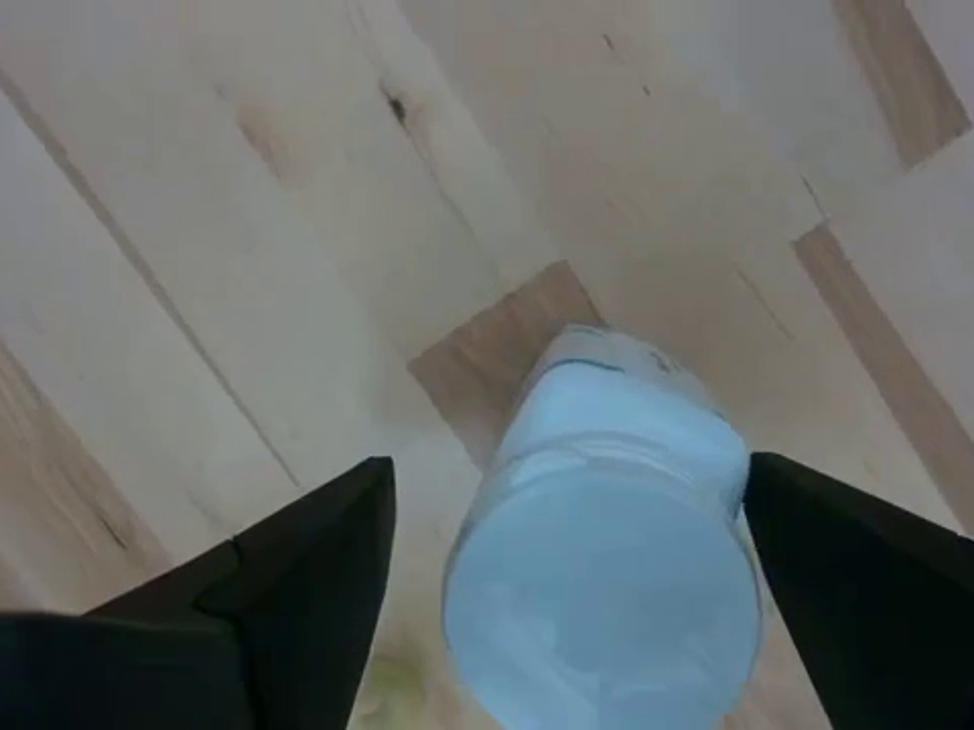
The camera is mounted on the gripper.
1. Tell me how far the end effector's fingertips are from the white bottle @ (605, 597).
(A) 1.2 inches
(B) 2.3 inches
A
